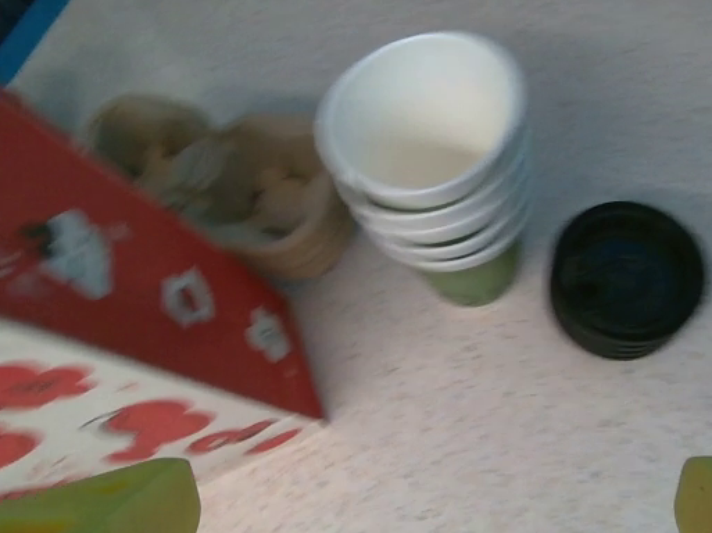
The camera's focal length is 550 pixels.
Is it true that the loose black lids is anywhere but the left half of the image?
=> yes
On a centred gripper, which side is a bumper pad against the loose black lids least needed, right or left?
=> left
